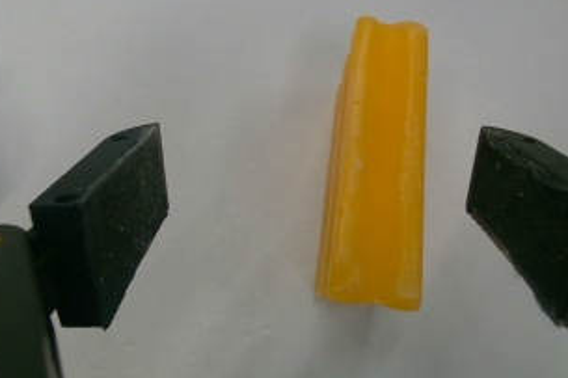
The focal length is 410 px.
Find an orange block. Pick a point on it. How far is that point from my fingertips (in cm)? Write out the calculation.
Where the fingertips would meet: at (310, 140), depth ≈ 10.8 cm
Orange block: at (369, 272), depth ≈ 12.9 cm
Forward = object depth - fingertip depth = 12.9 - 10.8 = 2.1 cm
Right of the fingertips ≈ 2.0 cm
Down from the fingertips ≈ 4.1 cm
Straight-line distance = √(forward² + right² + down²) = √(2.1² + 2.0² + 4.1²) = 5.0 cm
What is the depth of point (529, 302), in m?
0.19
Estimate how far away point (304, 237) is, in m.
0.20
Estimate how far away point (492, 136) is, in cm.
9.6
